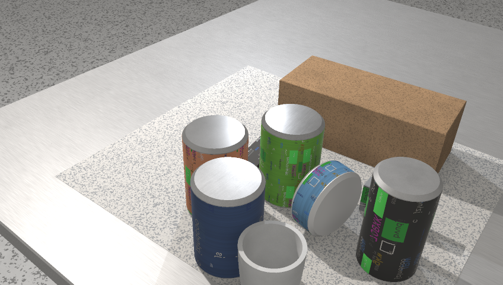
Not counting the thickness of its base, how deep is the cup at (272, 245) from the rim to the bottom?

6.9cm

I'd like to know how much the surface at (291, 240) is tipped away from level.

87 deg

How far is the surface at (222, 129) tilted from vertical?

90 deg

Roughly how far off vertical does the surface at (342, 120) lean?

0 deg

